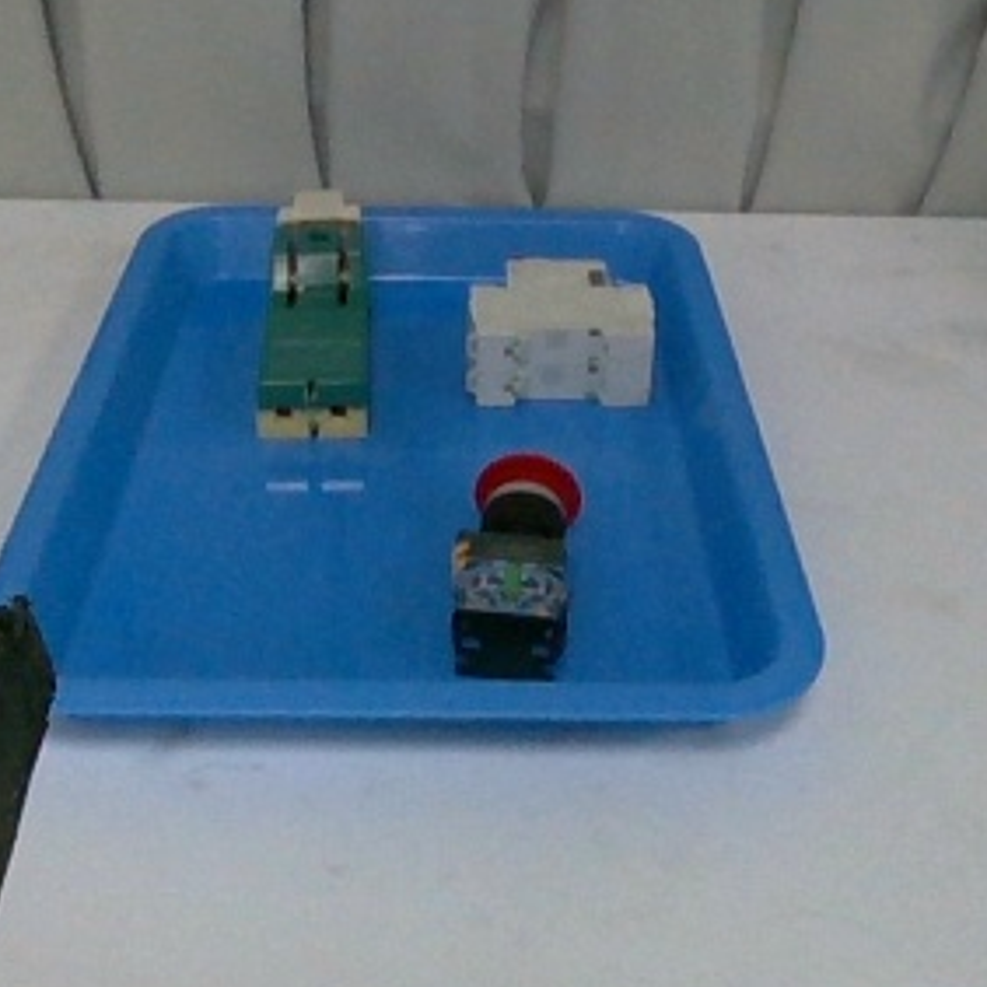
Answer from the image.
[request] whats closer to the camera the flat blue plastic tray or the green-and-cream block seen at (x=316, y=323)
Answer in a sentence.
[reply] Pretty sure it's the flat blue plastic tray.
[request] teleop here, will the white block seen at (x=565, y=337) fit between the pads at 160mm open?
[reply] Yes
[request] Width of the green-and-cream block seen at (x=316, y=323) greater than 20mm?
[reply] Yes
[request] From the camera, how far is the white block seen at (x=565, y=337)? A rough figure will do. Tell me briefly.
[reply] Roughly 574mm from the viewpoint.
